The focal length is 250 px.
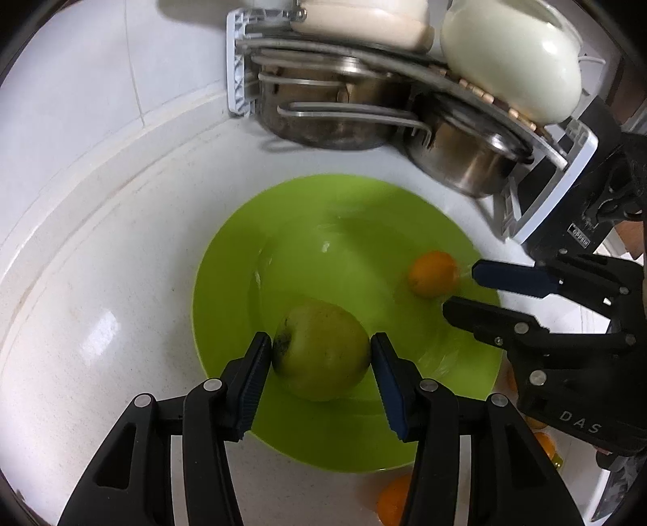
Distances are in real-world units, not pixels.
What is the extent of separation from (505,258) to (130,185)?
1.395 ft

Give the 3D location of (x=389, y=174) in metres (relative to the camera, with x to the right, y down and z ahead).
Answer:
(0.077, -0.112, 0.255)

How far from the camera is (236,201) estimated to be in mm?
206

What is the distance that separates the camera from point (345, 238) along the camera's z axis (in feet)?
0.626

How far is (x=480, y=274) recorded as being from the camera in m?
0.135

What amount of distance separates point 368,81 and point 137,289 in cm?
27.3

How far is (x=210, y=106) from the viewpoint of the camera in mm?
252

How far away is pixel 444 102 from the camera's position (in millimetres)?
201

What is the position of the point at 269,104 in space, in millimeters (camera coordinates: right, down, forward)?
(-58, -195, 233)

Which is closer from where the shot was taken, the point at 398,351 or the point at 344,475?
the point at 344,475

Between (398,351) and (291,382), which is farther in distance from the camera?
(398,351)

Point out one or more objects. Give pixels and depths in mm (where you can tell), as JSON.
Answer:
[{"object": "green plate", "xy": [227, 283], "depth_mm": 148}, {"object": "green apple", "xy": [324, 352], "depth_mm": 96}, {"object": "counter", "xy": [101, 304]}]

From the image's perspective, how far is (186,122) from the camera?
236 millimetres

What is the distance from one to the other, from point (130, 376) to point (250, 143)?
268mm

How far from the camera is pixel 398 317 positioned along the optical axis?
16.2 centimetres

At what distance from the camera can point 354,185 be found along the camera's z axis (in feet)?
0.676

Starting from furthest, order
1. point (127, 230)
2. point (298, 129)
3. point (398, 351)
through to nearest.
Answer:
point (298, 129) → point (127, 230) → point (398, 351)

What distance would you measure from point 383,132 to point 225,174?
18.9cm
